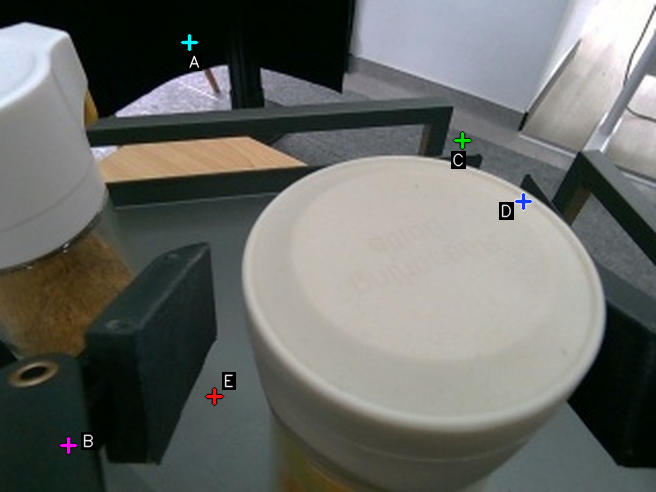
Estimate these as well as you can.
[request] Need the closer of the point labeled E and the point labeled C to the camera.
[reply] The point labeled E
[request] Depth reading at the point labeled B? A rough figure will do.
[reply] 52 millimetres
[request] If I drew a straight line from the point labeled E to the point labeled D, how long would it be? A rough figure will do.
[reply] 159 millimetres
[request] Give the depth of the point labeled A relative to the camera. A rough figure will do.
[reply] 1293 millimetres
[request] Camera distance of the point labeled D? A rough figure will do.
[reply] 70 millimetres
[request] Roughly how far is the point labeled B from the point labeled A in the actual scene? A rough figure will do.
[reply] 1437 millimetres
